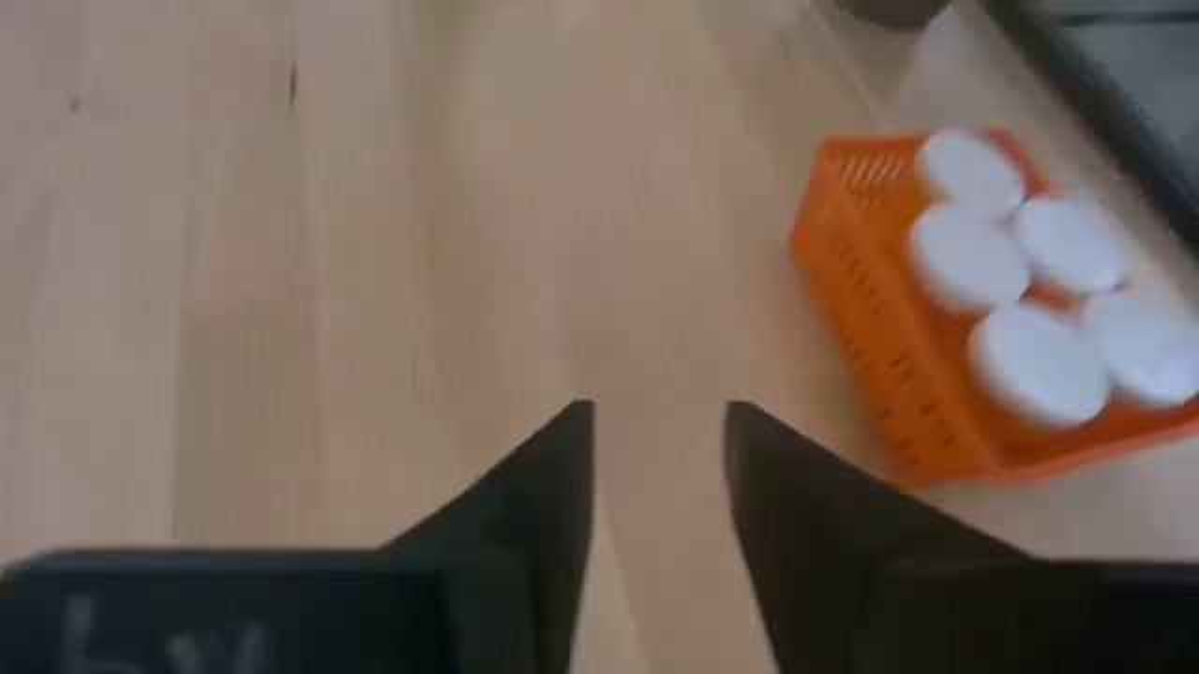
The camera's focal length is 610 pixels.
(1) how wide the white cap at (1038, 366) is? [inches] Just the number.
Solution: 1.9
(2) Quick one: depth of the white cap at (1038, 366)? [inches] Just the number.
Solution: 8.1
